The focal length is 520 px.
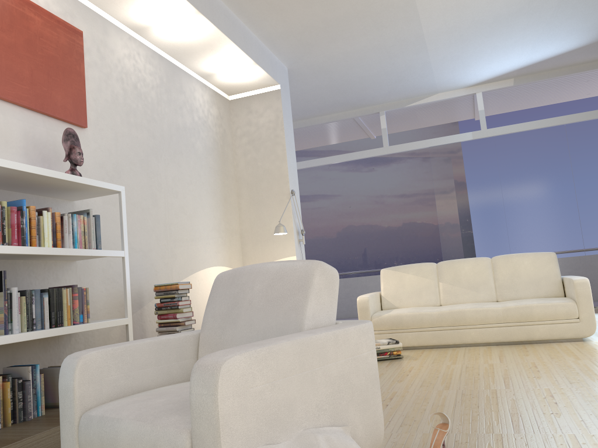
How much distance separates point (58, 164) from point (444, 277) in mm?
3979

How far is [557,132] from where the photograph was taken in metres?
7.75

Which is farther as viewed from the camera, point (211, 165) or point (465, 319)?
point (211, 165)

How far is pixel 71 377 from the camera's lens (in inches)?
75.3

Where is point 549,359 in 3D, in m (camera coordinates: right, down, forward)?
(1.93, 1.04, 3.98)

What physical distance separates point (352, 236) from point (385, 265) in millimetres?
1219

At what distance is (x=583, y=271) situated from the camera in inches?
295

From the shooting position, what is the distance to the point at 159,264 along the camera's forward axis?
15.7ft

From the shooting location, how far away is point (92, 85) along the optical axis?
13.8 feet

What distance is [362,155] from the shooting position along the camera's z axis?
28.5 feet

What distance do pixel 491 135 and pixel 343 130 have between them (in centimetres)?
271

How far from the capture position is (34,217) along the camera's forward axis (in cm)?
298

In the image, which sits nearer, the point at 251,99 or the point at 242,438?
the point at 242,438

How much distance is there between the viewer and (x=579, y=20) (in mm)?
6249

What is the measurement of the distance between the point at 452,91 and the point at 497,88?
671mm

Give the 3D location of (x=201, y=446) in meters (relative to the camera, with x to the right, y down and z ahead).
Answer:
(-0.27, 0.62, 1.44)

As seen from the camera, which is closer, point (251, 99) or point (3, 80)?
point (3, 80)

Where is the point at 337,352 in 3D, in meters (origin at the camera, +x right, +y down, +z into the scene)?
(0.14, 0.46, 1.85)

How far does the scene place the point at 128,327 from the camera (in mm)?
3554

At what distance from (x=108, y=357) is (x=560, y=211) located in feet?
24.0

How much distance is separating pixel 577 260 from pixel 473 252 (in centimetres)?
144

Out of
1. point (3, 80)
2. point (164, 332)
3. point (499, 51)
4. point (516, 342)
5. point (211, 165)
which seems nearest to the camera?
point (3, 80)

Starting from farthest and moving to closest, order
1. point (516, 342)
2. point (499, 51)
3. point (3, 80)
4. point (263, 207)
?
point (499, 51)
point (263, 207)
point (516, 342)
point (3, 80)
